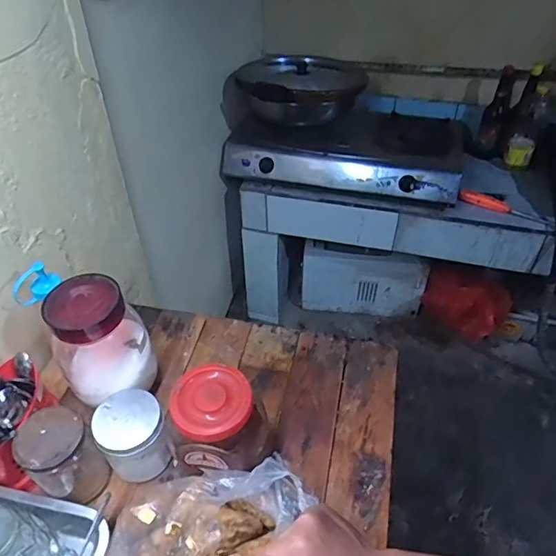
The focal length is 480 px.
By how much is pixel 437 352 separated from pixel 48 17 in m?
1.578

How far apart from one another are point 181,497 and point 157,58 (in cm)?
114.2

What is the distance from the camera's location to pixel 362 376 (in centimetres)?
79.0

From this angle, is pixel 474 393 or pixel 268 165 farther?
pixel 474 393

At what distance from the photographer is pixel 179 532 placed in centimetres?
58.1

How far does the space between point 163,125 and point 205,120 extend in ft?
0.438

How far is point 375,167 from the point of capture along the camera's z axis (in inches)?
54.26

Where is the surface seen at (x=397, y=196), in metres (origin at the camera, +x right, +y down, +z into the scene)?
(0.348, -0.235, 1.388)

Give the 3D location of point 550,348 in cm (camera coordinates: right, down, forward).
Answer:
(99.8, 25.7, 175.3)

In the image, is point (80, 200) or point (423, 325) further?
point (423, 325)

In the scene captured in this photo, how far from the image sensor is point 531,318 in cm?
167.1

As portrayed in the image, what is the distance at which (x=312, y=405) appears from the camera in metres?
0.745

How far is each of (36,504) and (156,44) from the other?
1140mm

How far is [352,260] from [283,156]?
1.515ft

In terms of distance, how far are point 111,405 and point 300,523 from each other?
1.091 feet

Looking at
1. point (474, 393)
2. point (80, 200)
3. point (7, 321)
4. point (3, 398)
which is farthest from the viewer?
point (474, 393)

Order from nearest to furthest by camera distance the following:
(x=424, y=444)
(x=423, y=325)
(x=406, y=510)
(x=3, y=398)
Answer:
(x=3, y=398) → (x=406, y=510) → (x=424, y=444) → (x=423, y=325)

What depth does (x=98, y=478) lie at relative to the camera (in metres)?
0.667

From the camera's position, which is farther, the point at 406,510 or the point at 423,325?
the point at 423,325

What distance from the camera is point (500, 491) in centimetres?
141.3

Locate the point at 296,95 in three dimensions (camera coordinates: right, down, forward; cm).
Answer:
(5.1, -49.1, 128.6)

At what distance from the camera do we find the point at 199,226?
163.5 cm

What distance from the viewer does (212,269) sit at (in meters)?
1.736
